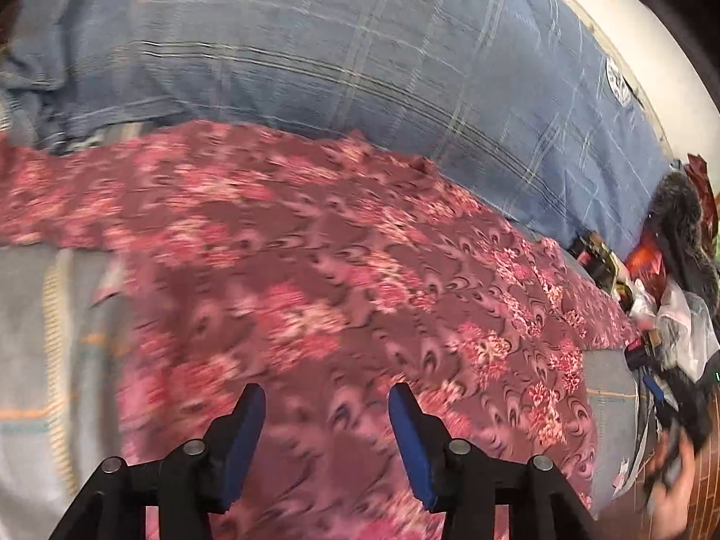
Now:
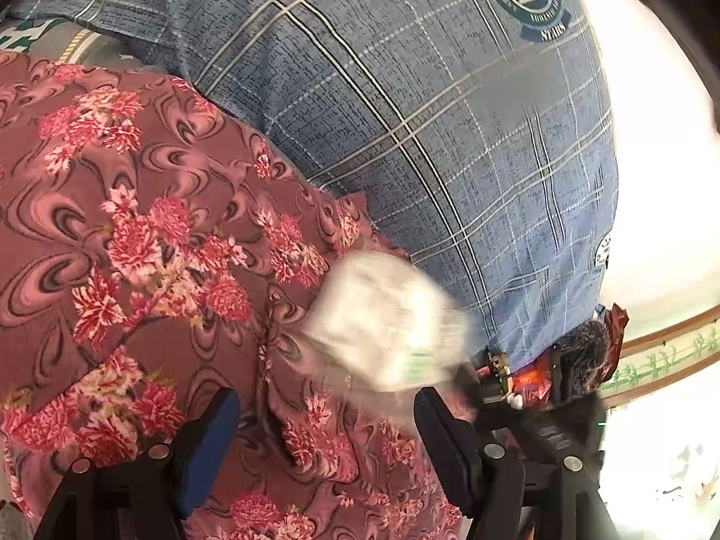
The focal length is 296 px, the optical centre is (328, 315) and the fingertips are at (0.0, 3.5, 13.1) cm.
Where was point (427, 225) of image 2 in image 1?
[422, 127]
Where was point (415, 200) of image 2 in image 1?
[399, 114]
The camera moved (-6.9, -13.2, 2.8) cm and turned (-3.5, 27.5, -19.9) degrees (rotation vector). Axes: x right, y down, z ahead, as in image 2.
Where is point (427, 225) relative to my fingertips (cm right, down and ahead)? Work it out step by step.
Match in image 1: (422, 127)
Lens distortion: too large to triangulate
Depth ≈ 31.5 cm
Right of the camera ≈ 11.3 cm
Down from the camera ≈ -10.4 cm
From the fingertips = (right, down, depth) − fingertips = (11.3, -10.4, 31.5) − (0.0, 3.5, 13.1) = (11.3, -13.9, 18.4) cm
Would the fingertips close on that exact spot? no
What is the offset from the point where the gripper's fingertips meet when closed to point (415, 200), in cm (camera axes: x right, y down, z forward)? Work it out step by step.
Match in image 1: (399, 114)
Lens distortion: too large to triangulate
Depth ≈ 28.7 cm
Right of the camera ≈ 9.1 cm
Down from the camera ≈ -12.2 cm
From the fingertips = (right, down, depth) − fingertips = (9.1, -12.2, 28.7) − (0.0, 3.5, 13.1) = (9.1, -15.7, 15.6) cm
Would the fingertips close on that exact spot? no
